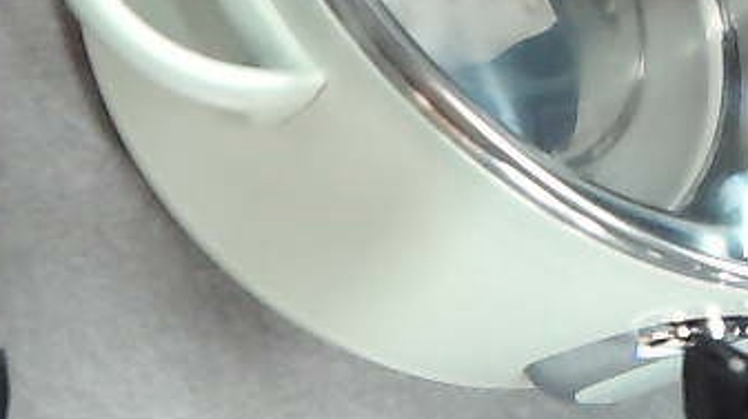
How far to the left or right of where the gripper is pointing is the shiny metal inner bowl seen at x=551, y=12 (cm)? 7.7 to the right
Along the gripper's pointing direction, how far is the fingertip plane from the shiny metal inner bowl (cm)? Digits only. 26.1
